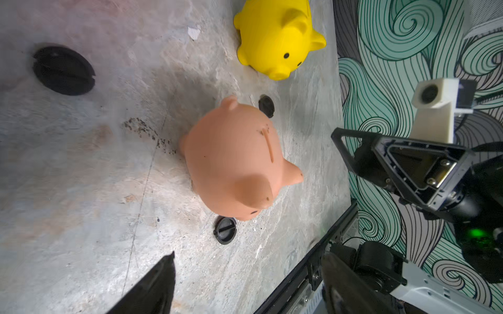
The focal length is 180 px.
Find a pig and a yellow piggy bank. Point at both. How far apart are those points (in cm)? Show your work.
Pig: at (240, 170), depth ≈ 16.1 cm
Yellow piggy bank: at (273, 24), depth ≈ 23.4 cm
Difference across the image ≈ 18.4 cm
Depth difference = 23.4 - 16.1 = 7.3 cm
Distance = sqrt(difference across the image^2 + depth difference^2) = sqrt(18.4^2 + 7.3^2) = 19.8 cm
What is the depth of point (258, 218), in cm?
30.0
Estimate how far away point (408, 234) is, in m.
0.604
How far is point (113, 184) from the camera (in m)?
0.166
